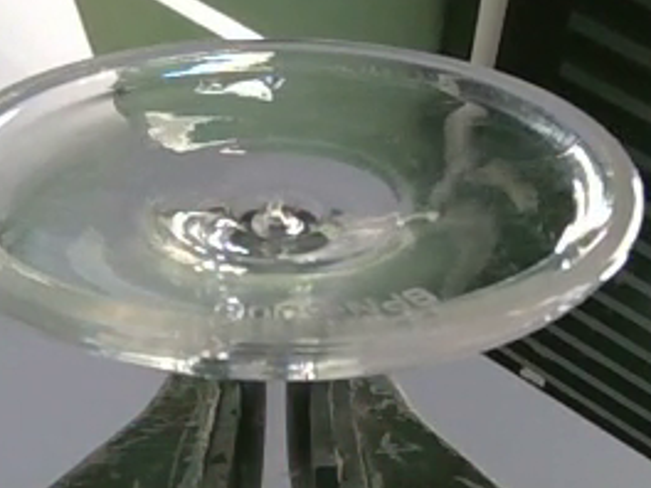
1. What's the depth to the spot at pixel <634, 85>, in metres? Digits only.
2.226
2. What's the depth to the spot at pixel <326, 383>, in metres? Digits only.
0.112
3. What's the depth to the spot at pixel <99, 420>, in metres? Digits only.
0.974
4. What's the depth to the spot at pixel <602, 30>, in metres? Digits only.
2.175
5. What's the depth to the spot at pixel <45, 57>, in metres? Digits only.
0.977
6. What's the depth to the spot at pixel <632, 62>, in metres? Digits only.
2.190
